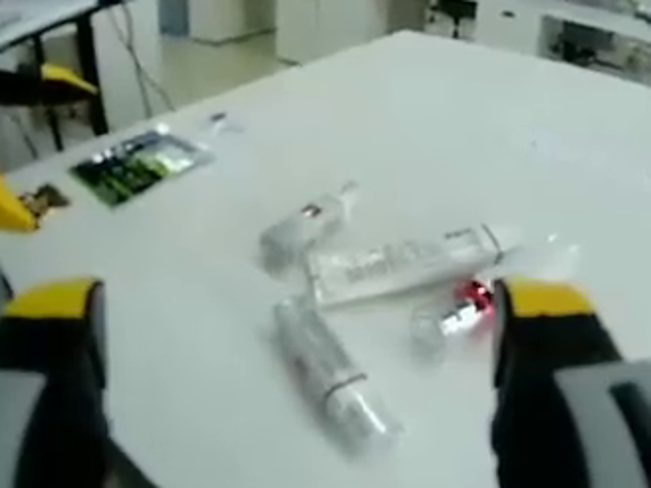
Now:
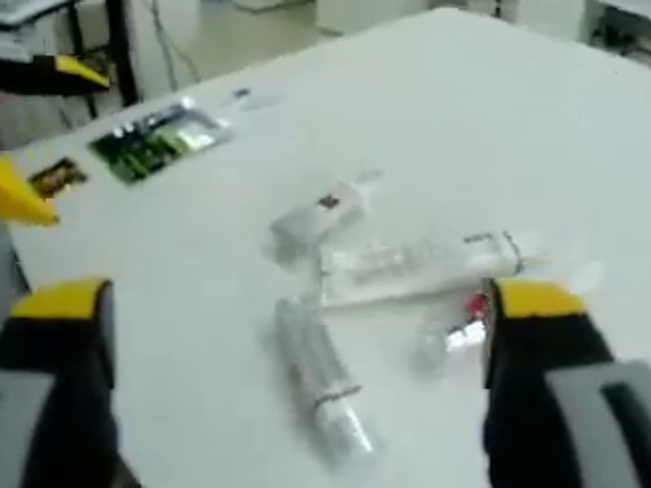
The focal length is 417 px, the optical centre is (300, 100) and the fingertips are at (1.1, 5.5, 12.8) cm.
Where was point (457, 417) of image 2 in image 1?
[462, 400]
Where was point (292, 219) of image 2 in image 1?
[279, 229]
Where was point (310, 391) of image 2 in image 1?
[319, 382]
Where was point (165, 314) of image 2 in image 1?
[161, 323]
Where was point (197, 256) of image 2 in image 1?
[188, 269]
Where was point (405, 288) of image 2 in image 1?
[396, 283]
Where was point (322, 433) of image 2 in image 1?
[336, 420]
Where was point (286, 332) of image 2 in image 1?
[287, 330]
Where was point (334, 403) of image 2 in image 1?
[344, 390]
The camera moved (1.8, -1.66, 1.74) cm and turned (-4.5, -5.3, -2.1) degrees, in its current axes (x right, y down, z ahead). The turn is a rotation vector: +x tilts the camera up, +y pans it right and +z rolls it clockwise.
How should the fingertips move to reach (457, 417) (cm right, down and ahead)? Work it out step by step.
Same point in image 1: (462, 400)
Lens distortion: too large to triangulate
Estimated depth ≈ 18.8 cm
Right of the camera ≈ 9.7 cm
Down from the camera ≈ 19.7 cm
Offset = (right, down, depth) − fingertips = (9.7, 19.7, 18.8) − (1.1, 5.5, 12.8) = (8.6, 14.2, 6.0) cm
Between the fingers? no
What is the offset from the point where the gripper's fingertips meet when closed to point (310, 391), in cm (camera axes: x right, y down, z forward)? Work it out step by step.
Same point in image 1: (319, 382)
Lens distortion: too large to triangulate
Estimated depth ≈ 19.5 cm
Right of the camera ≈ 0.6 cm
Down from the camera ≈ 16.7 cm
Offset = (right, down, depth) − fingertips = (0.6, 16.7, 19.5) − (1.1, 5.5, 12.8) = (-0.5, 11.2, 6.7) cm
Between the fingers? no
